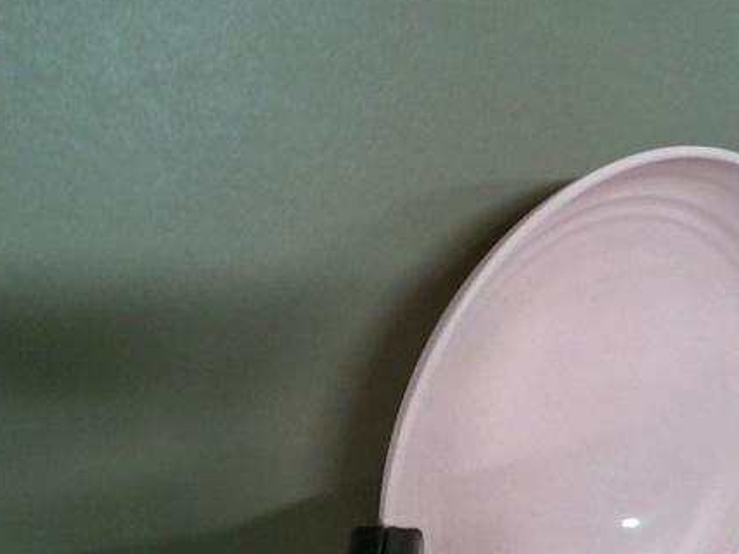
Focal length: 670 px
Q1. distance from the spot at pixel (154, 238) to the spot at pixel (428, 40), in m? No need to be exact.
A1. 0.09 meters

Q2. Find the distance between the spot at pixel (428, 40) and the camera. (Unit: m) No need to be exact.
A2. 0.18 meters

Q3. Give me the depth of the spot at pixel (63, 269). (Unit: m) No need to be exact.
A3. 0.16 meters

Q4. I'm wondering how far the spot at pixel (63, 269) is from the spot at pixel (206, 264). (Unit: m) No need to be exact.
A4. 0.03 meters

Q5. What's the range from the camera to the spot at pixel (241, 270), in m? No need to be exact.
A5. 0.17 meters

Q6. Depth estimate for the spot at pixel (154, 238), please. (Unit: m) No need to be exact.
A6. 0.17 meters

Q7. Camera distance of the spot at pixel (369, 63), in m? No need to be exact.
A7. 0.18 meters

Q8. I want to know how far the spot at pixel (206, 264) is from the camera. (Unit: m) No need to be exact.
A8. 0.17 meters

